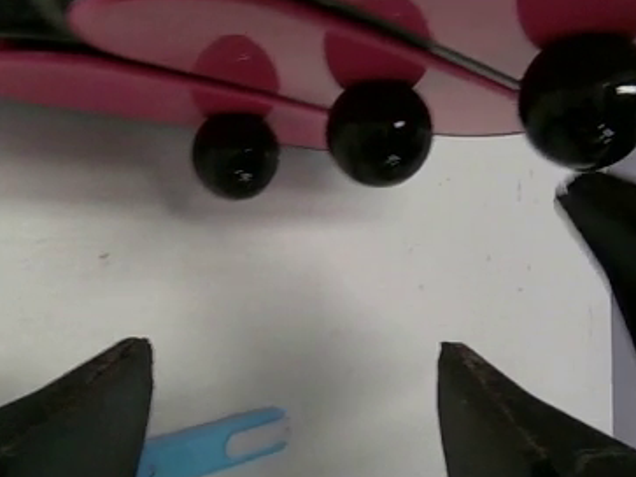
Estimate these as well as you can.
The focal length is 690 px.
1. From this vantage point, how far off is pixel (x=494, y=165)? Use cm. Return JSON.
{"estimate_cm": 45.5}
2. Quick one: depth of pixel (x=575, y=377)? Use cm. Return JSON.
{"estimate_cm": 55.7}
3. Pixel (x=305, y=41): less than 7 centimetres from camera? Return JSON.
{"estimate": false}
4. Need depth of pixel (x=360, y=144) from the camera. Use cm. Return JSON.
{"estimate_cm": 18.8}
5. How far into the scene is pixel (x=321, y=369), counting from the camera? Use cm. Return JSON.
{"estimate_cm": 31.7}
6. If I'm looking through this camera, how far away is pixel (x=579, y=209)? Use cm. Return JSON.
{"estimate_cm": 19.6}
7. Checking: how far is pixel (x=360, y=144) from pixel (x=305, y=41)? Use cm. Return JSON.
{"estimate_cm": 4.0}
